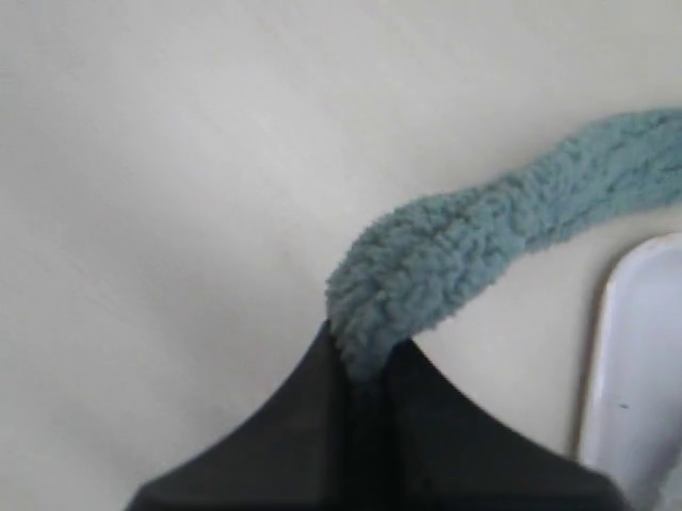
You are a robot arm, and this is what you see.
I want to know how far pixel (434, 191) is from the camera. Around 21 cm.
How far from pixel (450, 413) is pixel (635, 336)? Around 17 cm.
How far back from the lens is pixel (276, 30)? Around 21 cm.
